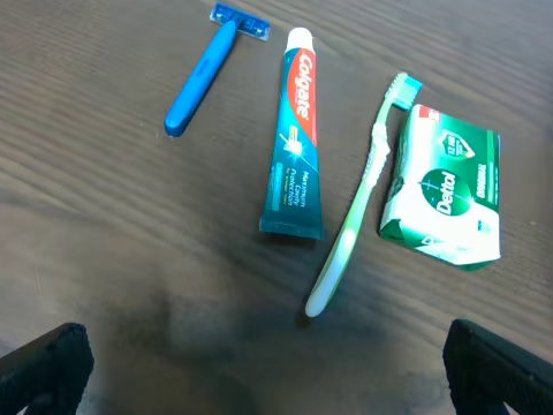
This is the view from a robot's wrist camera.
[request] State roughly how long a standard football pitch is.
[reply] A standard football pitch is roughly 105 metres long.
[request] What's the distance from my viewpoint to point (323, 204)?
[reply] 0.212 m
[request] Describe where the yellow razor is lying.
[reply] The razor is blue, and lies at the top left.
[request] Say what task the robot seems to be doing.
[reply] Perhaps picking up or sorting toiletries.
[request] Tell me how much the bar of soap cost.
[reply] I can't tell what it cost from a photo.
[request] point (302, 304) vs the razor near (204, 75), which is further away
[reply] The razor near (204, 75)
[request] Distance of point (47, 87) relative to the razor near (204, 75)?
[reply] 0.091 m
